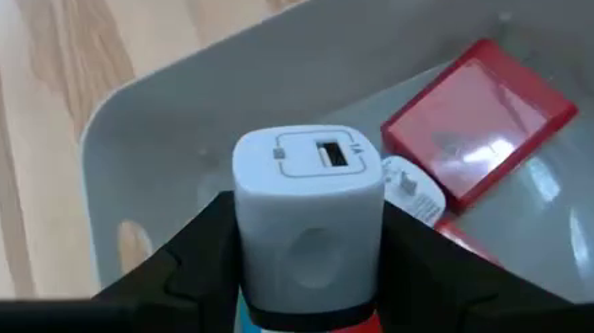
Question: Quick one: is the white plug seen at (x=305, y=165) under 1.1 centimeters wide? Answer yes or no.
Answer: No

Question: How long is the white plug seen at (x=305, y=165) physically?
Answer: Best guess, 4.0 centimeters.

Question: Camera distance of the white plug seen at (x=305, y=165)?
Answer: The depth is 8.1 centimeters.

